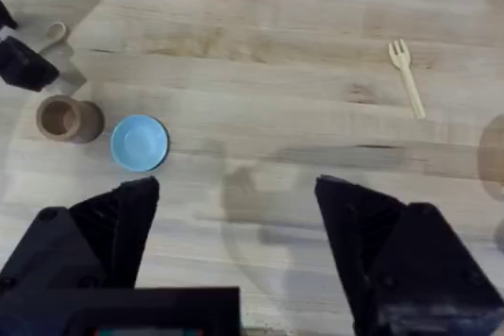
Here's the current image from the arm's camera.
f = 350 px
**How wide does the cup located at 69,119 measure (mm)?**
56 millimetres

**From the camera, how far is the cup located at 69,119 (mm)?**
472 millimetres

